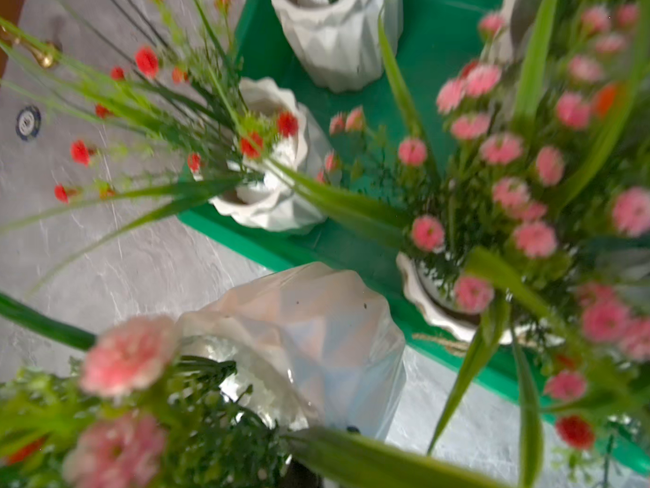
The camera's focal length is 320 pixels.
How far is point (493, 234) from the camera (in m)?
0.104
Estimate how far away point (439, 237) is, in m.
0.103
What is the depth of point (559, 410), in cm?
9.9
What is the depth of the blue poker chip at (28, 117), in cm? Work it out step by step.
True span ≈ 4.0 cm
Endpoints: (27, 140), (30, 105)
Span in the image = √((30 − 27)² + (140 − 105)²) = 35 px
Distance = focal length × true span / span in the image = 320 × 4.0 / 35 = 36.6 cm
